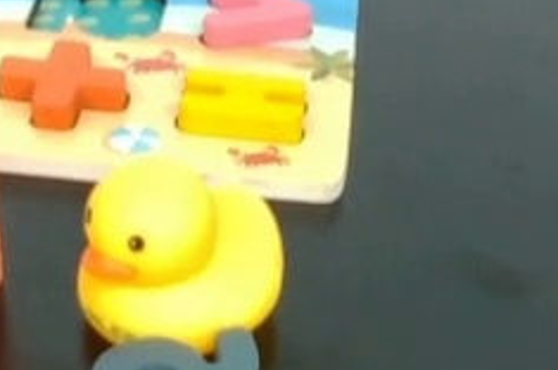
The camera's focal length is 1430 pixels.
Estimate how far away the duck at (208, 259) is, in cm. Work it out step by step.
True size: about 4.0 cm
Edge pixels: (87, 244), (284, 269)
Size in pixels = sqrt((284 - 87)^2 + (269 - 244)^2) = 199 px
Distance = focal length * true size / size in pixels = 1430 * 4.0 / 199 = 28.7 cm
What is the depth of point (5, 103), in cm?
33.5
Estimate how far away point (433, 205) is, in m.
0.335
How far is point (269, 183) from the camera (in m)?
0.328
